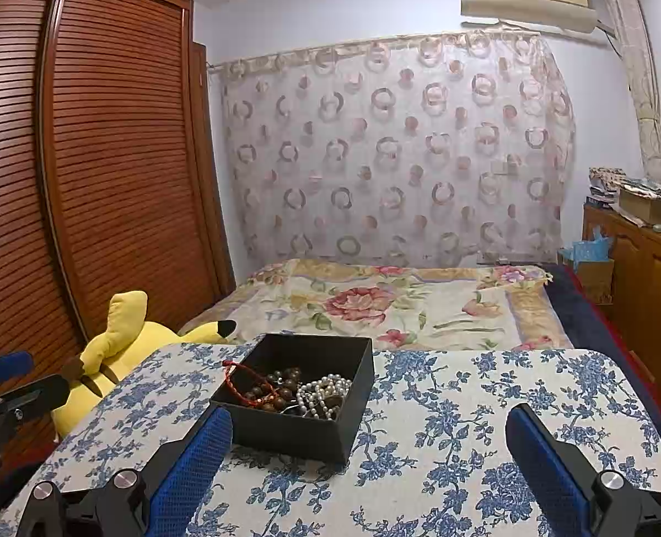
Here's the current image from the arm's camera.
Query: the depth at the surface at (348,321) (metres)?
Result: Approximately 1.111 meters.
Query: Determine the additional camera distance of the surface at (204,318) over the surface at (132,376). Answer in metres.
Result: Approximately 0.736 meters.
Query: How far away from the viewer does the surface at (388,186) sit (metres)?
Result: Roughly 2.098 meters.
